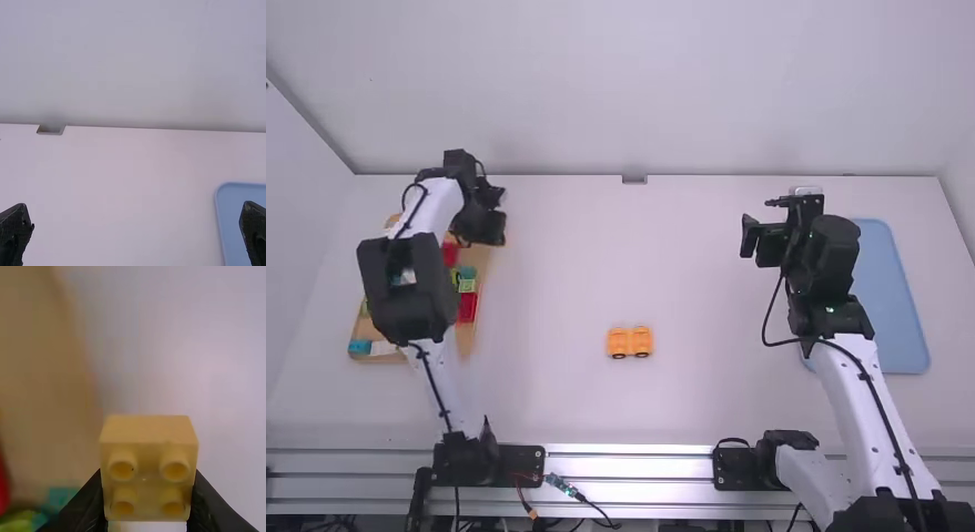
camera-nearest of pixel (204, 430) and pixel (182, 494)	pixel (182, 494)
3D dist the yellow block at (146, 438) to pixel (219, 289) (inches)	4.2
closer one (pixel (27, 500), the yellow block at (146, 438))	yellow block at (146, 438)
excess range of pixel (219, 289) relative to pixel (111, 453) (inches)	2.1
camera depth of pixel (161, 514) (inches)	3.2
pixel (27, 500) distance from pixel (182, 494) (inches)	5.7
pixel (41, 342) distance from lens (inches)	5.4
